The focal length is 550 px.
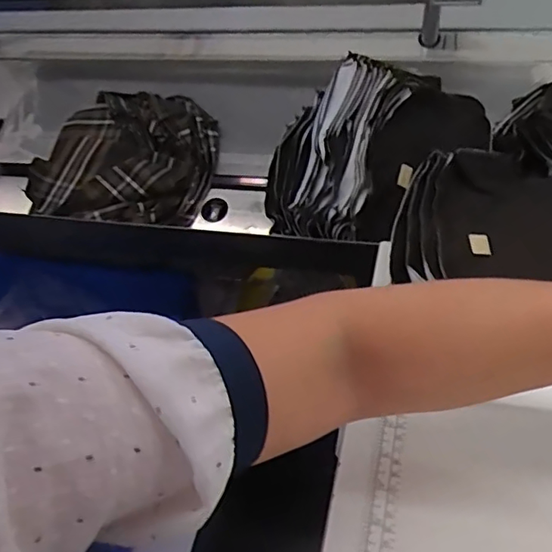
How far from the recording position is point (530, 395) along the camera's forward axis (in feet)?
1.381

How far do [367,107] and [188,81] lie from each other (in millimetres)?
303

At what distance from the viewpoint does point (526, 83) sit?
747 millimetres

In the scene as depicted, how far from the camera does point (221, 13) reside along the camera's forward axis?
2.646 ft

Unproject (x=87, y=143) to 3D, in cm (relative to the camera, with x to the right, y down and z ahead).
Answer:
(-27.9, -19.6, 81.0)

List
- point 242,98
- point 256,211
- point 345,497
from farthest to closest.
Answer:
point 242,98, point 256,211, point 345,497

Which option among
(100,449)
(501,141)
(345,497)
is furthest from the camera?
(501,141)

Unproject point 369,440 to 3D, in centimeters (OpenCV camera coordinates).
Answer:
(6.9, 12.2, 40.7)

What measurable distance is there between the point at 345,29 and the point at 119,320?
666 mm

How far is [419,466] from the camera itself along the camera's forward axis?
39.3cm

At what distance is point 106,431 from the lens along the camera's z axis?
24.8 cm

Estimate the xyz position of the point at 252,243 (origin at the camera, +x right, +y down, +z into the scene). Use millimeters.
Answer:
(-26, -37, 627)

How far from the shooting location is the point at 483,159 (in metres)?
0.603

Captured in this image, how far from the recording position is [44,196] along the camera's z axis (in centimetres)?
80.6

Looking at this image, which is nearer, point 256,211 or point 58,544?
point 58,544

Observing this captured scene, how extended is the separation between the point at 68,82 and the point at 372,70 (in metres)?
0.515

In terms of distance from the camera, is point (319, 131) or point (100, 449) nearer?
point (100, 449)

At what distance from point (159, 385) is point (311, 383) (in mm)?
95

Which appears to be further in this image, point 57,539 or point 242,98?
point 242,98

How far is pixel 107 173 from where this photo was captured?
2.502 ft

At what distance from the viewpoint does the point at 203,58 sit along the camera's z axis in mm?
839

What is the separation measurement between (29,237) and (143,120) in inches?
9.06

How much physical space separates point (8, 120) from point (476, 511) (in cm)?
85.1
